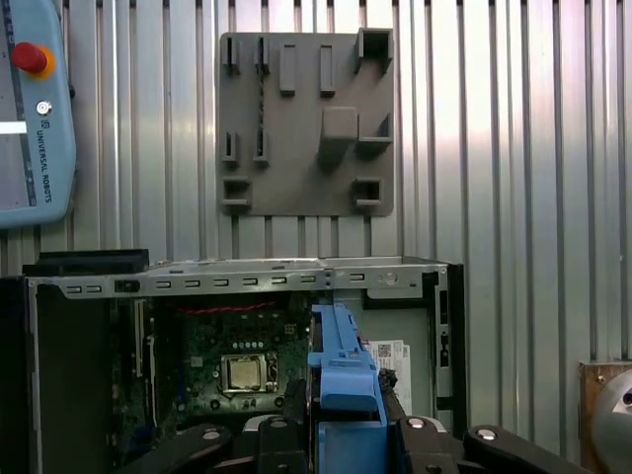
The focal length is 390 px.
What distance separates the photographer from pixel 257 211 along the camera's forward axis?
1.513ft

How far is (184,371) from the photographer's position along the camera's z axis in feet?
1.476

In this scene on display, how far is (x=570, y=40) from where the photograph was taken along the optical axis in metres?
0.476

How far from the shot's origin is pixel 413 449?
0.308 feet

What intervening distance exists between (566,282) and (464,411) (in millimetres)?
271

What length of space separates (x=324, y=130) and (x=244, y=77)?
191mm

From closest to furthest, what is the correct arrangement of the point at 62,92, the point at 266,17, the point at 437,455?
1. the point at 437,455
2. the point at 62,92
3. the point at 266,17

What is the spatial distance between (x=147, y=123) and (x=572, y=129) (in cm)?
51.7

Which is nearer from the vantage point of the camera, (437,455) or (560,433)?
(437,455)

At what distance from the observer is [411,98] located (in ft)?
1.549

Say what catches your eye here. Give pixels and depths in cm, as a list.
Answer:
- teach pendant [31,110]: 42.3 cm

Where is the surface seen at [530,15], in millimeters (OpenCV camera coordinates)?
(264, -278, 475)

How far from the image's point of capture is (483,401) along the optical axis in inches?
18.64

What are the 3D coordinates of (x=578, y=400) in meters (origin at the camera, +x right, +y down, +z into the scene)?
(0.323, 0.196, 0.476)

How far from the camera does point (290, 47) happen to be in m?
0.454

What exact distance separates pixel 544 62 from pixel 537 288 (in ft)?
0.912

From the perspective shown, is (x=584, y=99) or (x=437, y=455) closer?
(x=437, y=455)

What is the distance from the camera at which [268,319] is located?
452 millimetres
